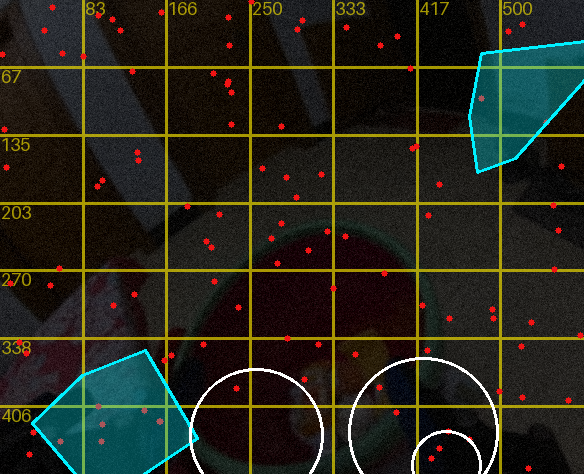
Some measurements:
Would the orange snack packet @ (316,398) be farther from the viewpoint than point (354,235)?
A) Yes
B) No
A
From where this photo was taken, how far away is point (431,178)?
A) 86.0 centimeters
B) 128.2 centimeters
B
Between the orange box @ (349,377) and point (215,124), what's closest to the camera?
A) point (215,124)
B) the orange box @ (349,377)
B
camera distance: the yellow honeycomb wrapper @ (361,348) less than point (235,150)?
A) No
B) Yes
B
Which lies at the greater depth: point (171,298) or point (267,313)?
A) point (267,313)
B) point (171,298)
B
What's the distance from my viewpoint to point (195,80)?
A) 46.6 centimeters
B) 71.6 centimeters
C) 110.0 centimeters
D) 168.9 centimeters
D
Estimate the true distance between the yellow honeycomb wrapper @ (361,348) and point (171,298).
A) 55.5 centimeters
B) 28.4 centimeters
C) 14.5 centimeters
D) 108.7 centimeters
D
